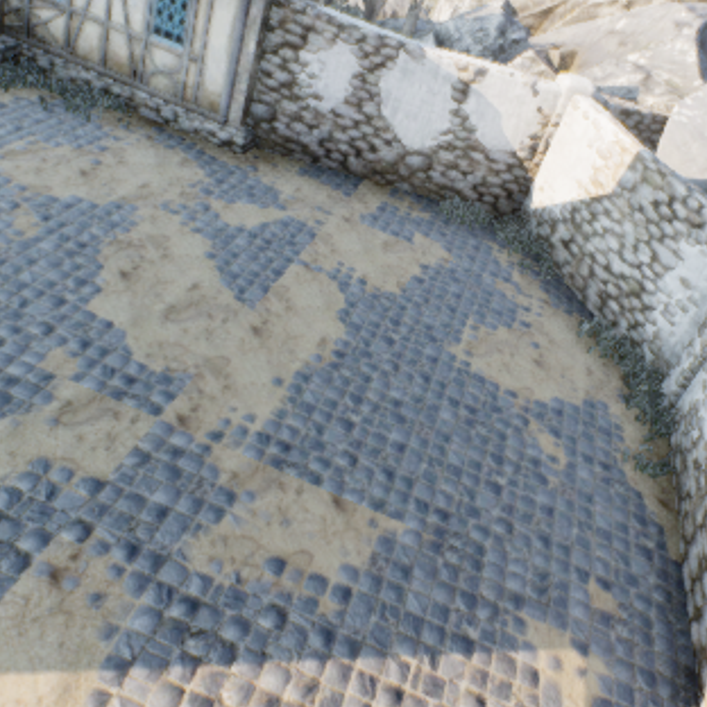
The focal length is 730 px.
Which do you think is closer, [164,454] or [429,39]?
[164,454]

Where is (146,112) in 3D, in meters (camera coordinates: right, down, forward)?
(-4.03, -4.79, 14.28)

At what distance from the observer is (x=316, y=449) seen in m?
8.82

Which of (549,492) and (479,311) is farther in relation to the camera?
(479,311)

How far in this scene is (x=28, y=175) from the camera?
11.6 metres

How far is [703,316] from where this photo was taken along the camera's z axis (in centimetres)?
1089

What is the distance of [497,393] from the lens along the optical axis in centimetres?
1057

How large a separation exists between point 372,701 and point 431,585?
4.56 ft

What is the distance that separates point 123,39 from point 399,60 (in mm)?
5292

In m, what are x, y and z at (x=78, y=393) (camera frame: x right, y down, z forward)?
(-3.04, 0.40, 8.55)

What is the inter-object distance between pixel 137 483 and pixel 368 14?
1295cm

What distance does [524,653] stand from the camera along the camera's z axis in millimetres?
7461

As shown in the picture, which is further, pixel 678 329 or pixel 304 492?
pixel 678 329

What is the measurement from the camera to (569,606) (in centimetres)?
804

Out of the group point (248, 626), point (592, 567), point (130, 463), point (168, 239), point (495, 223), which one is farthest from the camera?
point (495, 223)

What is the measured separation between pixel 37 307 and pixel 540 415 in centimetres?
687

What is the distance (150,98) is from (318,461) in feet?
29.6

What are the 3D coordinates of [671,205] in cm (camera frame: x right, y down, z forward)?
(528, -247, 1137)

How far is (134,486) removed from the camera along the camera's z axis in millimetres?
7813

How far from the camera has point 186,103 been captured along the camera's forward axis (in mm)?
14068

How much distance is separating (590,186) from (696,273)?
9.83ft

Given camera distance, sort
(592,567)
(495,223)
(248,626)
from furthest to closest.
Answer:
(495,223), (592,567), (248,626)

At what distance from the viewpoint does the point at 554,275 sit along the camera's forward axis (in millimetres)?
13922
